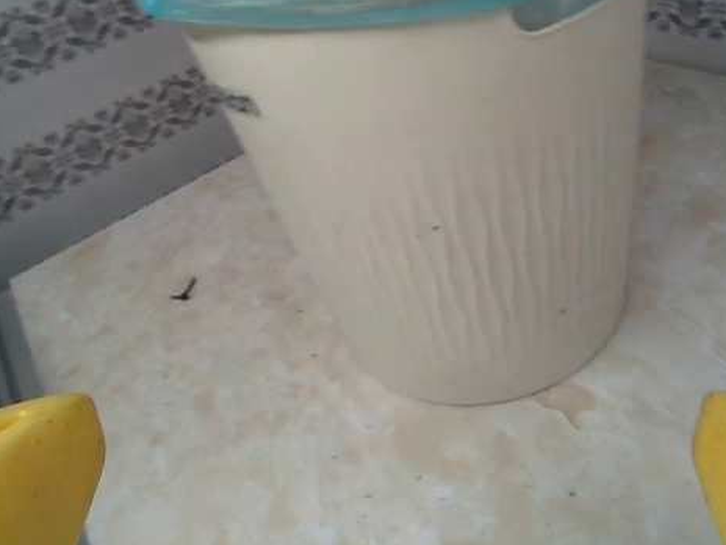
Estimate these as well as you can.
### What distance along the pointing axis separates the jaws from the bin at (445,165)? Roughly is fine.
187 mm

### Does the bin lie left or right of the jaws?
right

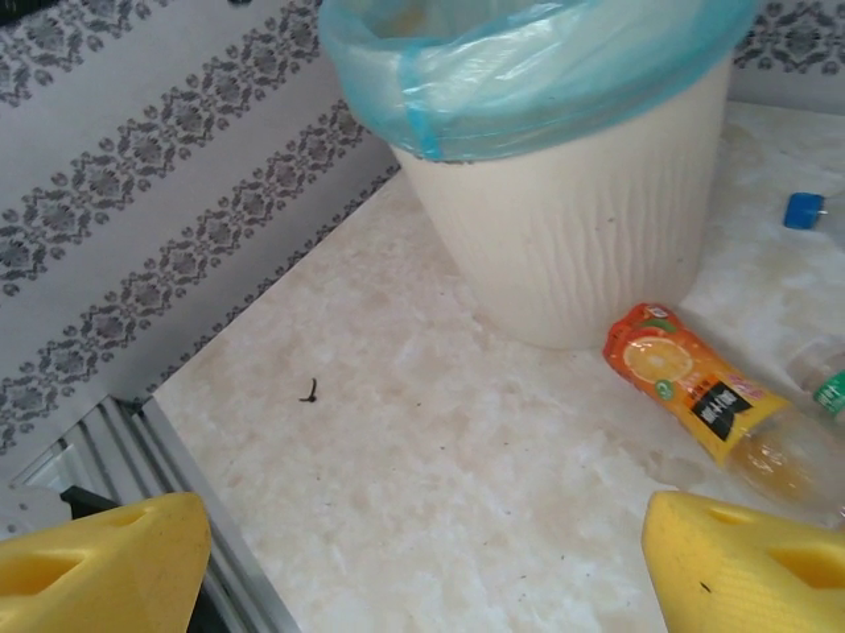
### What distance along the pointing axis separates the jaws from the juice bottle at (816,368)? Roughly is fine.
228 mm

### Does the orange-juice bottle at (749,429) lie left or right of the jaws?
right

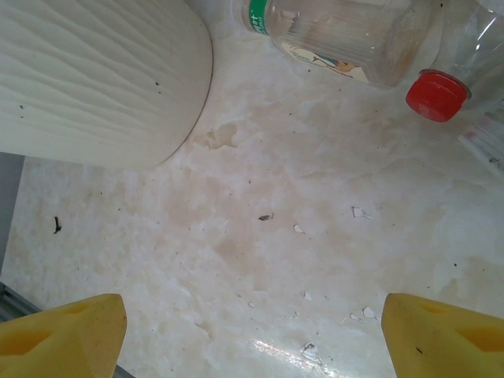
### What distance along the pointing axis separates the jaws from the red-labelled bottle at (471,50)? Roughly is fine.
118 mm

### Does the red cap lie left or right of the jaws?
right

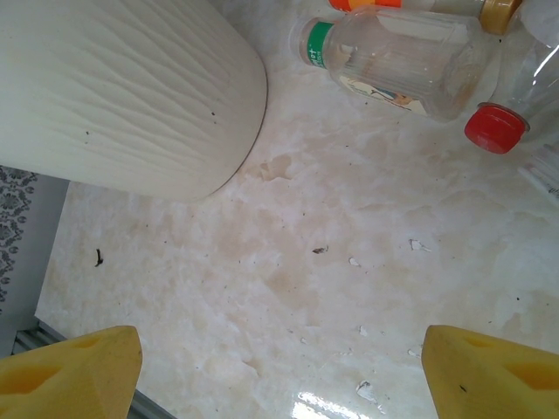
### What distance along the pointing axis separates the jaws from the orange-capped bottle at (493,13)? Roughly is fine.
188 mm

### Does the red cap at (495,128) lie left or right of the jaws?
right

